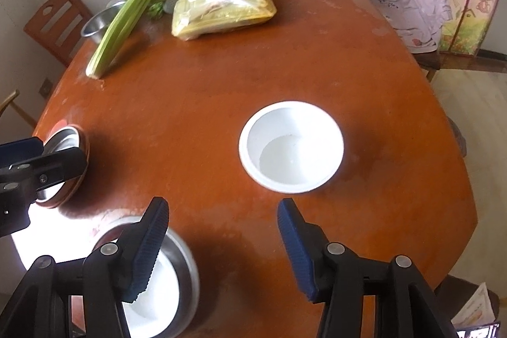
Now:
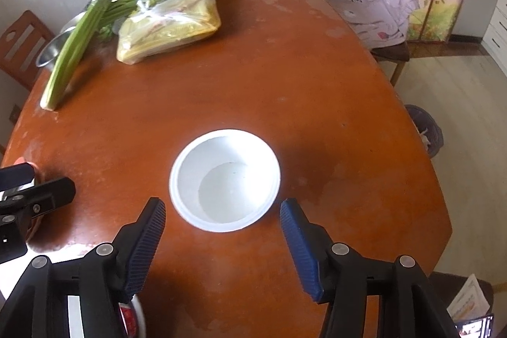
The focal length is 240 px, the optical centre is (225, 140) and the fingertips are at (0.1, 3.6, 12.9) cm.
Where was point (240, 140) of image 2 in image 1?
[305, 112]
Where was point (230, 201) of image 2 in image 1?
[290, 170]
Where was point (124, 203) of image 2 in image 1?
[178, 168]
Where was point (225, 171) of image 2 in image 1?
[285, 142]
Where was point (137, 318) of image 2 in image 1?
[192, 281]
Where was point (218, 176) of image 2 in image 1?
[279, 146]
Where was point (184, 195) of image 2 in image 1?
[251, 158]
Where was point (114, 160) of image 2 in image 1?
[167, 127]
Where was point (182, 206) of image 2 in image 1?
[252, 167]
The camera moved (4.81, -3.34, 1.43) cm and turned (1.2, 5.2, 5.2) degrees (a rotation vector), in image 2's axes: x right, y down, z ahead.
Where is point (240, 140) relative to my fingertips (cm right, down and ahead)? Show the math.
Same point in image 1: (305, 112)
Lens distortion: too large to triangulate
Depth by eye: about 25.2 cm
Right of the camera = (x - centre x) * depth / focal length = (240 - 225) * 25.2 / 240 = 1.6 cm
Down from the camera = (y - centre y) * depth / focal length = (140 - 140) * 25.2 / 240 = 0.0 cm
Offset = (right, down, depth) - fingertips = (1.6, 0.0, 25.2) - (0.1, 3.6, 12.9) = (1.5, -3.6, 12.3) cm
Is that point where the fingertips would close? no
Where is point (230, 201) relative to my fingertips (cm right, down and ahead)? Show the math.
Same point in image 1: (290, 170)
Lens distortion: small
With the camera's turn undone = (290, 170) rotated by (-1.2, -5.2, -5.2) degrees = (270, 170)
Disparity in x = 270 - 230 = 40 px
Pixels from centre = 270 - 225 = 45 px
Depth = (focal length * move right - pixels from centre * move ahead) / disparity = (240 * 4.81 - 45 * 1.43) / 40 = (1154.4 - 64.35) / 40 = 1090.05 / 40 = 27.3 cm
Right of the camera: about 0.6 cm
Down from the camera: about 7.1 cm
Offset = (right, down, depth) - fingertips = (0.6, 7.1, 27.3) - (0.1, 3.6, 12.9) = (0.5, 3.5, 14.4) cm
Is that point where the fingertips would close? no
